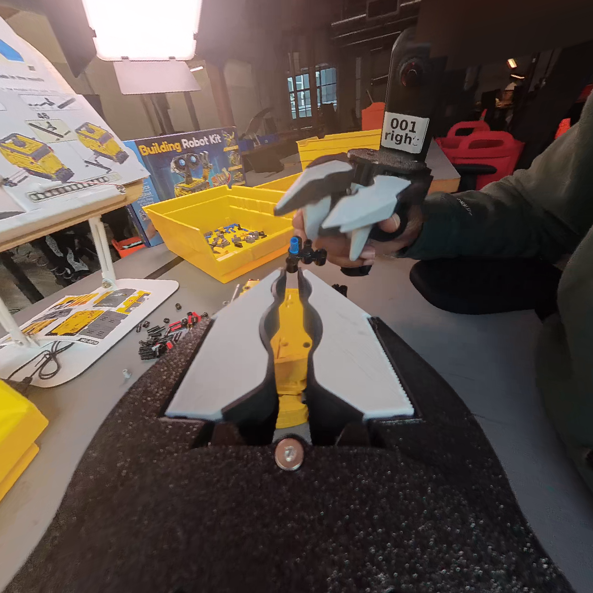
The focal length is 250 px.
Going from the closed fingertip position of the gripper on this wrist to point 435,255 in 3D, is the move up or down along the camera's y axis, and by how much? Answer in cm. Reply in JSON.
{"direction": "up", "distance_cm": 3.9}

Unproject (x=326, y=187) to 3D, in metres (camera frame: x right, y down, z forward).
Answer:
(0.023, -0.083, 0.190)

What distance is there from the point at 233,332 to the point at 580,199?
15.21 inches

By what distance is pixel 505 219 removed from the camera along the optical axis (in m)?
0.308

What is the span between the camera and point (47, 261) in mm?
1365

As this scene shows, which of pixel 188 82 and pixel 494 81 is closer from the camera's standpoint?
pixel 188 82

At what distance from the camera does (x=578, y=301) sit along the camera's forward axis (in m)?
0.190

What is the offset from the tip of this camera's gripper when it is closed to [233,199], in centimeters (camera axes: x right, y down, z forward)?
(-16.1, -23.4, 48.5)

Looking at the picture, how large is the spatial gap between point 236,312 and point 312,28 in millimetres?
6394

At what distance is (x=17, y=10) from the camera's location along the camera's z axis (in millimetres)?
2549

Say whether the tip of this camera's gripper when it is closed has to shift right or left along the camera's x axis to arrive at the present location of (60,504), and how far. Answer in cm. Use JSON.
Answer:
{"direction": "left", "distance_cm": 16.7}

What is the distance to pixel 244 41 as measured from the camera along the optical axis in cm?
393.3

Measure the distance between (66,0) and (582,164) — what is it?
29.77 inches

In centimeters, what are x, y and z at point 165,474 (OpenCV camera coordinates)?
(-2.6, 3.5, 4.9)

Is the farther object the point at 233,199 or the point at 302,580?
the point at 233,199

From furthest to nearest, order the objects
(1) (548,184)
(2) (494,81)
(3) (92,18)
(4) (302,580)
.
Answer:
(2) (494,81), (3) (92,18), (1) (548,184), (4) (302,580)

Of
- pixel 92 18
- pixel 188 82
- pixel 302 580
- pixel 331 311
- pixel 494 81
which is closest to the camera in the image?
pixel 302 580

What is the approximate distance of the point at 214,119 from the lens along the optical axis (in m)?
3.731

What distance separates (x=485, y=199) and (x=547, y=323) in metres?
0.159

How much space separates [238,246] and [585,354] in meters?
0.517

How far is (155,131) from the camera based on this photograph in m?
3.420

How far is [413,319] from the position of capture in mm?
304

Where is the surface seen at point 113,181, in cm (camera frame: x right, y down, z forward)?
(-26.1, -16.3, 35.4)

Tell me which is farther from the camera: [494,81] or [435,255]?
[494,81]

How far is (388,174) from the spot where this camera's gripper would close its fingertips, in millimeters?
129

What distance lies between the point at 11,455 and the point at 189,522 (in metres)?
0.253

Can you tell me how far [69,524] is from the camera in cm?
4.5
